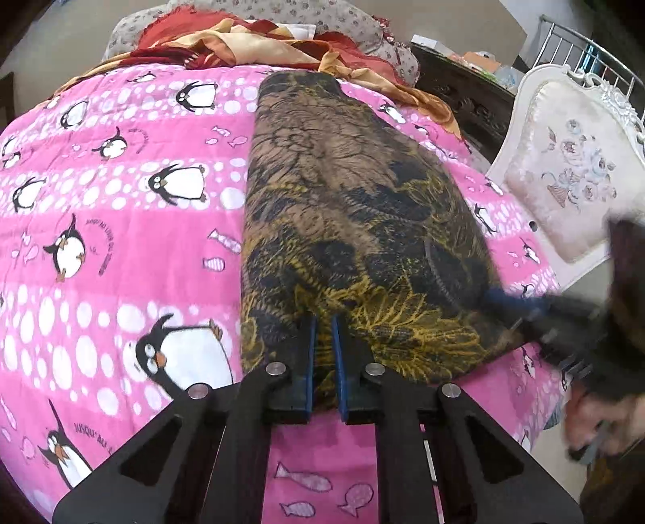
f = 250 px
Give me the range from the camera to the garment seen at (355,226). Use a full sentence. The distance between the lens and the garment seen at (355,226) is 14.1cm.
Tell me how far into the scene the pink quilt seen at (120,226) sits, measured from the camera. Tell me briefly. The depth of the pink quilt seen at (120,226) is 13.2cm.
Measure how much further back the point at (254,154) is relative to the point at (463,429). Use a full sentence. How much farther the point at (254,154) is than the point at (463,429) from the camera: 10.8cm.
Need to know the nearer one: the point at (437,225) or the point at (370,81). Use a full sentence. Measured from the camera, the closer of the point at (437,225) and the point at (370,81) is the point at (437,225).
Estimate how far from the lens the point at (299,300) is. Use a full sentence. Along the camera's viewing axis, the point at (299,300) is 11.6cm out.
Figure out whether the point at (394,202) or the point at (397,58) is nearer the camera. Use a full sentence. Looking at the point at (397,58) and the point at (394,202), the camera sits closer to the point at (394,202).
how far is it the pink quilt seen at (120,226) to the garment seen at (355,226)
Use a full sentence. The segment joining the pink quilt seen at (120,226) and the garment seen at (355,226) has a length of 16.1cm.
